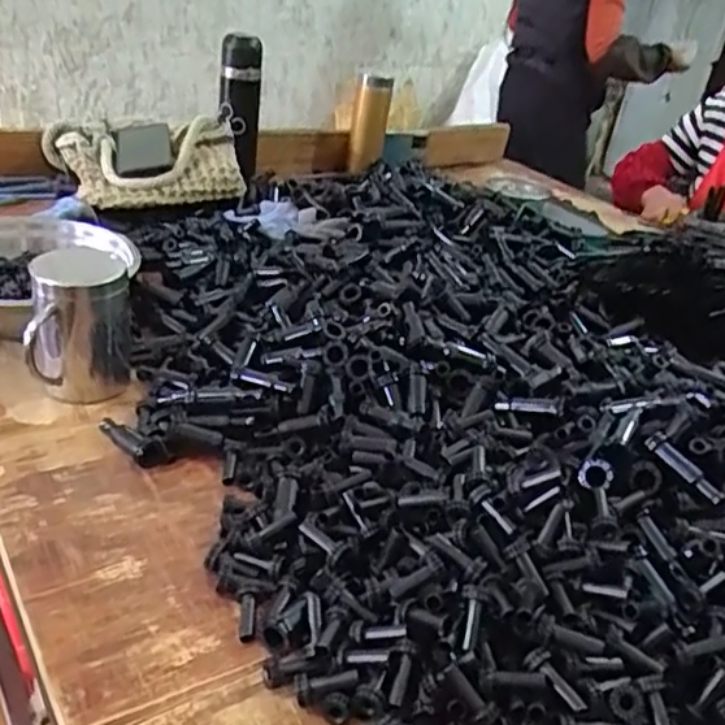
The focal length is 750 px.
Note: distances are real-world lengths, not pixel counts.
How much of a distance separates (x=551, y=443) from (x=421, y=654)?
0.194 meters

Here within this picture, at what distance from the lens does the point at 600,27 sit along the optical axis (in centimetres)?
193.0

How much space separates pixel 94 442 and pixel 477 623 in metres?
0.351

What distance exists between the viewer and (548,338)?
714mm

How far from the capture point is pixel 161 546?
20.94 inches

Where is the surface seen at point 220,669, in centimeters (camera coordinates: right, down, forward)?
(-8.7, 18.7, 45.5)

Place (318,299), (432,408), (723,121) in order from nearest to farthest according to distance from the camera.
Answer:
(432,408) → (318,299) → (723,121)

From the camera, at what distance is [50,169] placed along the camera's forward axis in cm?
107.5

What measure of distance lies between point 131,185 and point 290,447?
519 mm

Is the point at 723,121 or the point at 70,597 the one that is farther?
the point at 723,121

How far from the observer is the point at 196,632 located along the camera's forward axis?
1.563 feet

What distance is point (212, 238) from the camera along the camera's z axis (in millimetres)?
934

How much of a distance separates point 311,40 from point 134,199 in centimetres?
197.9

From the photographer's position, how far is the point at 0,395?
0.657 meters

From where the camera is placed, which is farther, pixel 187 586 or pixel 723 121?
pixel 723 121

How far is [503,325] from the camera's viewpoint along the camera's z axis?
739mm

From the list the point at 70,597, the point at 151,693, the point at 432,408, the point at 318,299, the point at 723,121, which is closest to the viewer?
the point at 151,693

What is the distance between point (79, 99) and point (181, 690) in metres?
2.476

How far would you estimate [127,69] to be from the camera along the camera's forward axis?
2466mm

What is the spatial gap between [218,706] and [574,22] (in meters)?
2.038

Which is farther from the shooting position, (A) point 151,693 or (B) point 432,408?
(B) point 432,408

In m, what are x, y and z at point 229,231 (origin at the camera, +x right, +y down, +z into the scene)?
(-0.169, -0.166, 0.949)

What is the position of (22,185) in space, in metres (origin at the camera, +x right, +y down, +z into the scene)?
(-0.481, -0.251, 1.057)
